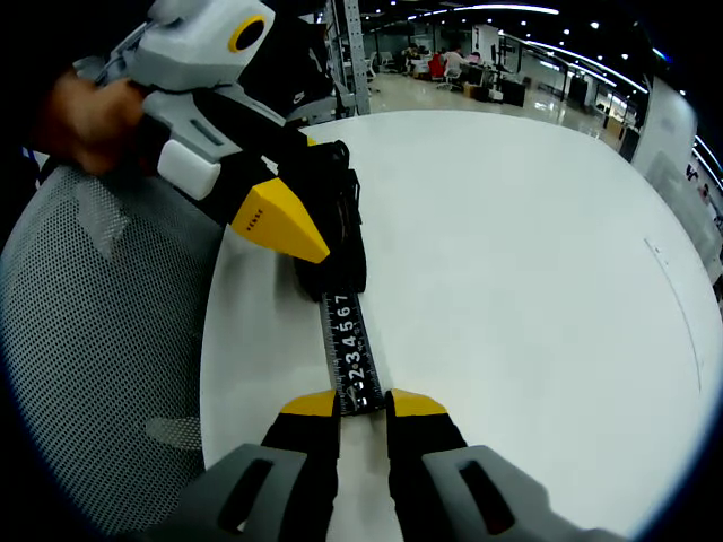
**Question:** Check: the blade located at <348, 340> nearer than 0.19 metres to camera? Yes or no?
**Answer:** Yes.

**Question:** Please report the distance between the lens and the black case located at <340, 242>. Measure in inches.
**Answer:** 5.3 inches.

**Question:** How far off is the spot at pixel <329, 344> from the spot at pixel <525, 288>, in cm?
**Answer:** 15.0 centimetres.

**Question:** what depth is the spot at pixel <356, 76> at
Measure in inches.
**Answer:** 25.7 inches.

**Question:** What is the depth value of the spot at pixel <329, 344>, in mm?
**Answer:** 135 millimetres.

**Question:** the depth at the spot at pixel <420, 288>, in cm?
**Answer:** 16.5 centimetres.

